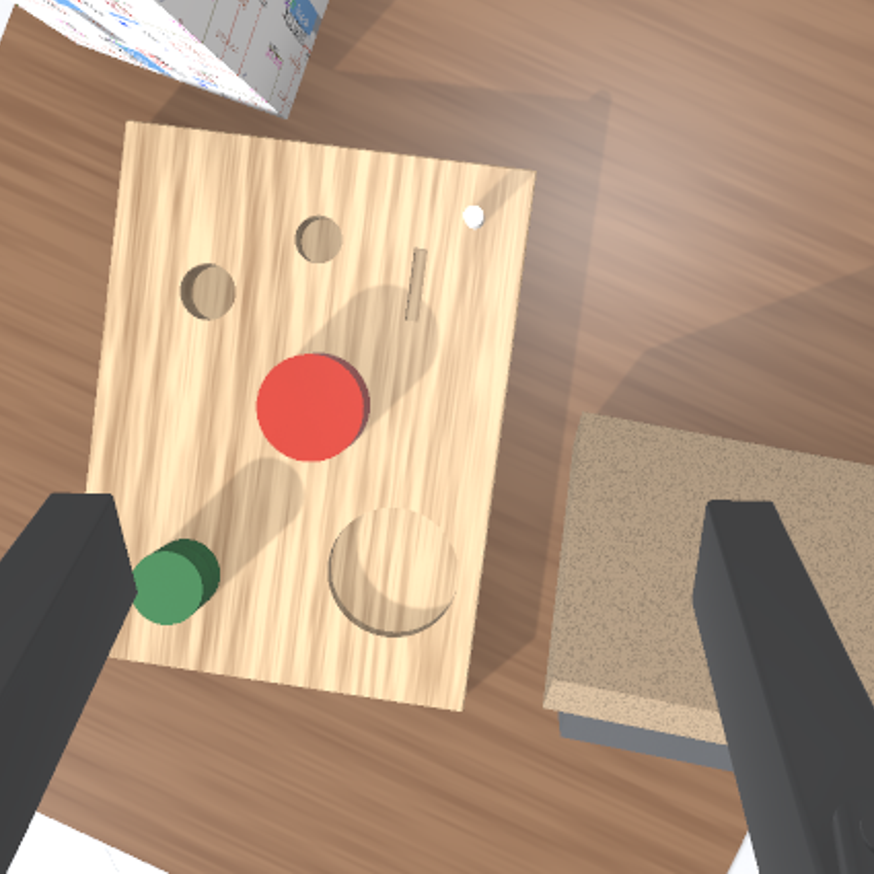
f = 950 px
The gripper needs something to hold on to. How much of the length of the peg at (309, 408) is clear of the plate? approx. 0.014 meters
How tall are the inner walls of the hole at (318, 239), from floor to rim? approx. 0.010 meters
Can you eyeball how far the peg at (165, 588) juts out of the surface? approx. 0.019 meters
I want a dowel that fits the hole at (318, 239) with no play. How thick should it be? approx. 0.016 meters
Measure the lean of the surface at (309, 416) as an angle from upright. approx. 90 degrees
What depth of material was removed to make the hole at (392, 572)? approx. 0.006 meters
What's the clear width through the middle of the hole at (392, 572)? approx. 0.045 meters
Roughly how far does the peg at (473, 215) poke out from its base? approx. 0.010 meters
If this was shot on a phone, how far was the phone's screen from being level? approx. 8 degrees
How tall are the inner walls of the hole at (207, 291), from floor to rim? approx. 0.012 meters
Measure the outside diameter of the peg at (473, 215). approx. 0.007 meters
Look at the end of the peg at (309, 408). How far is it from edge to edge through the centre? approx. 0.035 meters
